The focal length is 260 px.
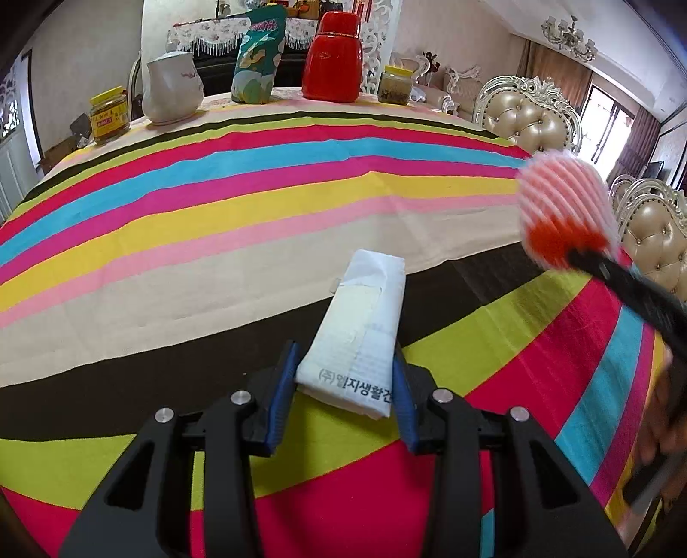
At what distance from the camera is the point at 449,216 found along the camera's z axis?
0.241 meters

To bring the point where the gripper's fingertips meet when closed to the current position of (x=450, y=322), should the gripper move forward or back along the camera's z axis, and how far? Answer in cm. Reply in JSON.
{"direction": "forward", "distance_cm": 2.9}

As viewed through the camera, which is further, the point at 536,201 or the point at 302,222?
the point at 302,222

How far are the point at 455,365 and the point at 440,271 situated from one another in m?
0.075

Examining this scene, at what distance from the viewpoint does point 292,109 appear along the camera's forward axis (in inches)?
16.33

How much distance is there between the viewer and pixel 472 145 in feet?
1.484

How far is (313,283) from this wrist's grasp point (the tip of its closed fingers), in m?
0.050

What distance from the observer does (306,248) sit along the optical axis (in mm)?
181

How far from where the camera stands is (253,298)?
0.149m

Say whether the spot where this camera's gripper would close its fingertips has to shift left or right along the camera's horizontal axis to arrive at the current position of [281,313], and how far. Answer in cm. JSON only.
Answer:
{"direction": "left", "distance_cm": 3.5}

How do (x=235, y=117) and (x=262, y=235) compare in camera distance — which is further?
(x=235, y=117)

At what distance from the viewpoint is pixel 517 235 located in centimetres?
24.7

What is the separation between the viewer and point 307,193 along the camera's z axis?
0.742ft

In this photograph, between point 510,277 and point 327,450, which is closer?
point 327,450

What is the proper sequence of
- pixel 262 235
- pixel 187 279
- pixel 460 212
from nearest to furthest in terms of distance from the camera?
pixel 187 279
pixel 262 235
pixel 460 212

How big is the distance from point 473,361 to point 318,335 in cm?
9.9

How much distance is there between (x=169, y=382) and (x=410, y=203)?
0.242m

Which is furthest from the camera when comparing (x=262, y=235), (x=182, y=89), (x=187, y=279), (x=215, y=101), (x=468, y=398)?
(x=215, y=101)

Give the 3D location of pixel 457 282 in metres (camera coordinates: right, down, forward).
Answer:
(0.084, 0.000, 0.183)

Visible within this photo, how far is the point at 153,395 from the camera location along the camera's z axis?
10.0 cm

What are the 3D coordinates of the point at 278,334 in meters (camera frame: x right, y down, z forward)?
(-0.035, 0.028, 0.137)

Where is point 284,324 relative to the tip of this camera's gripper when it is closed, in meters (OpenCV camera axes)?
(-0.032, -0.012, 0.011)

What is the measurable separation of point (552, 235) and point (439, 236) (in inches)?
4.01

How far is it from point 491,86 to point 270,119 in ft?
3.782

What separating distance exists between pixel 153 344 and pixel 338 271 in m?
0.124

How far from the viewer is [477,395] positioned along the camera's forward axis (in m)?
0.128

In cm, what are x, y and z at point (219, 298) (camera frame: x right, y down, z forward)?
(-7.3, 1.0, 14.5)
